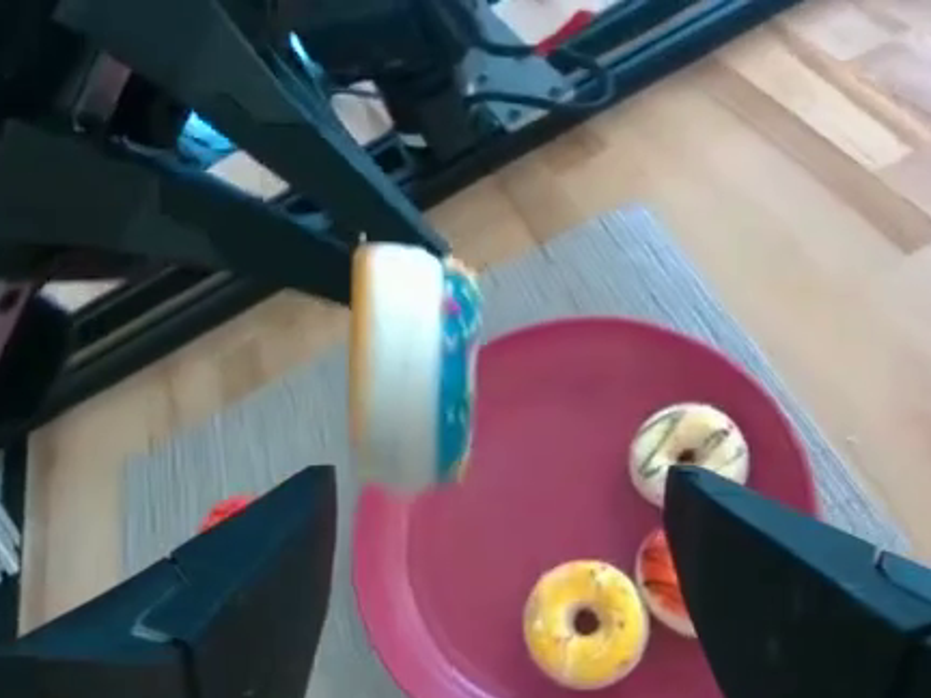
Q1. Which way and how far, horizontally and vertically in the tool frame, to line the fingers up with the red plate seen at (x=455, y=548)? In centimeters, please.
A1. left: 0.7 centimeters, then down: 13.2 centimeters

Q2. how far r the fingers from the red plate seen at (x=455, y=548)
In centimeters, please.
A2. 23.0 centimeters

